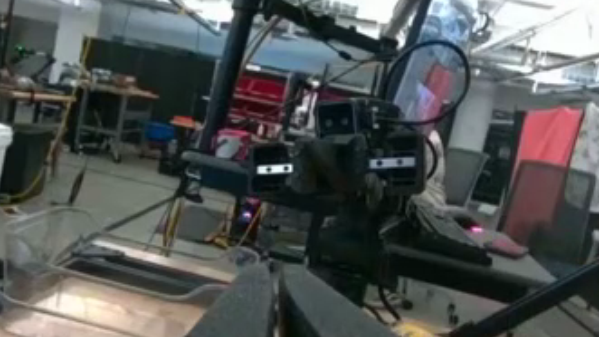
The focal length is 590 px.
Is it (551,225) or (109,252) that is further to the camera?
(551,225)

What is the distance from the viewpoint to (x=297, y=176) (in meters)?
0.59

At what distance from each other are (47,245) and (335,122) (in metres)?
0.34

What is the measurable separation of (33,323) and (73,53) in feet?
15.24

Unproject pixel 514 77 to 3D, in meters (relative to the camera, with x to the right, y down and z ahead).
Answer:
(1.563, -0.670, 4.583)

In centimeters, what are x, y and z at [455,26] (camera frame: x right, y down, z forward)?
(27.0, -25.1, 109.1)

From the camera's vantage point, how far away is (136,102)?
4.70 meters

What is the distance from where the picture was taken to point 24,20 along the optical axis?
15.345ft

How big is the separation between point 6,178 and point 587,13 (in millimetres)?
3996

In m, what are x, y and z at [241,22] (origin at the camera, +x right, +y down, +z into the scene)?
(-0.107, -0.259, 1.049)

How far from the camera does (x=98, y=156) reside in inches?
181.29

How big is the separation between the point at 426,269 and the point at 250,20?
1.699ft

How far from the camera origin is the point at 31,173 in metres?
3.62

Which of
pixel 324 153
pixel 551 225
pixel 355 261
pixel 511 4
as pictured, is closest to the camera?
pixel 324 153

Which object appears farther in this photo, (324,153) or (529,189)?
(529,189)

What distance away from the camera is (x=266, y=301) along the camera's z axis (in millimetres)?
87

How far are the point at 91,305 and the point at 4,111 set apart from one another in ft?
11.44

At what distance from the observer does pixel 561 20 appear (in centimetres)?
433.2

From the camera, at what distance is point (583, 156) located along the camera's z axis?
341.7 cm

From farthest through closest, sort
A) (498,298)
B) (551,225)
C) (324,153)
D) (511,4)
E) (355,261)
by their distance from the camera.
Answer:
1. (511,4)
2. (551,225)
3. (498,298)
4. (355,261)
5. (324,153)

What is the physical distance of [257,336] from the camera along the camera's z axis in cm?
7.5

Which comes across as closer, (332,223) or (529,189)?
(332,223)

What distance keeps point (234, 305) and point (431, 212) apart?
1.01 metres
